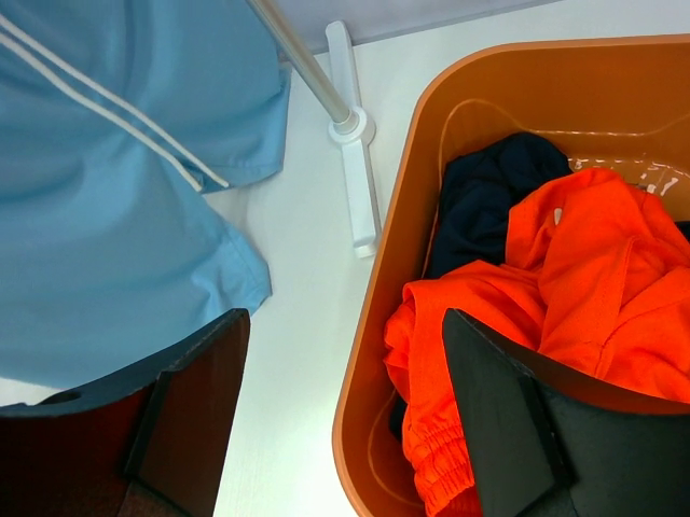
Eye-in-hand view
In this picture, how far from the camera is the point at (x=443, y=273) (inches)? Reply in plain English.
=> The distance between the lens and the point at (x=443, y=273) is 14.5 inches.
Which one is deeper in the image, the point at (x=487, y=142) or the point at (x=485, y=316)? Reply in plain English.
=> As for the point at (x=485, y=316) and the point at (x=487, y=142), the farther away is the point at (x=487, y=142).
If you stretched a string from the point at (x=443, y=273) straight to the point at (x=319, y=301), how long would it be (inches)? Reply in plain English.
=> A straight line from the point at (x=443, y=273) to the point at (x=319, y=301) would be 7.7 inches long.
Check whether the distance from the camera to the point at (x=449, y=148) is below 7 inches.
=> No.
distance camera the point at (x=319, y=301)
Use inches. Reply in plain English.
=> The range from the camera to the point at (x=319, y=301) is 20.4 inches.
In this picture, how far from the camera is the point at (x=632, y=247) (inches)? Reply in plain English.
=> From the viewpoint of this photo, the point at (x=632, y=247) is 10.8 inches away.
